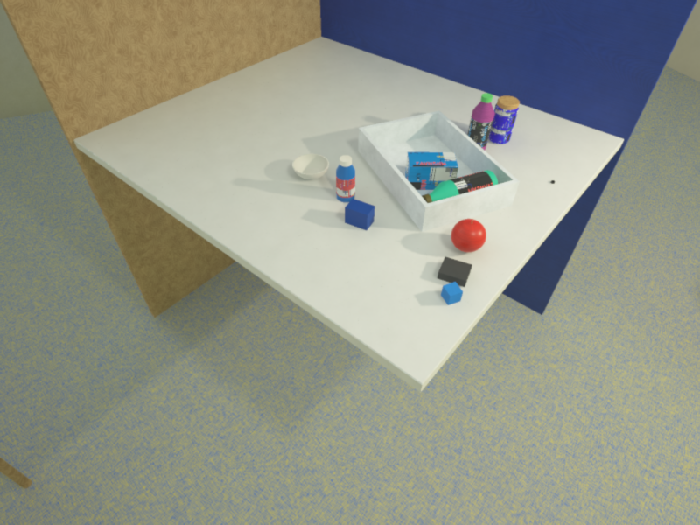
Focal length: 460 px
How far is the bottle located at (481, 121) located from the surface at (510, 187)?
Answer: about 0.26 m
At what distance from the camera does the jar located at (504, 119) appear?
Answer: about 1.32 m
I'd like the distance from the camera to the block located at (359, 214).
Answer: about 1.09 m
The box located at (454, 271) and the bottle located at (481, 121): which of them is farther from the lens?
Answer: the bottle
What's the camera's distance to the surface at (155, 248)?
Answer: about 1.82 m
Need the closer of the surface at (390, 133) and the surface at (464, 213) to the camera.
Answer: the surface at (464, 213)
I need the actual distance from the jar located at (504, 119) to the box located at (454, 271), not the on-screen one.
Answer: about 0.58 m
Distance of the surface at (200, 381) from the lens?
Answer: about 1.78 m
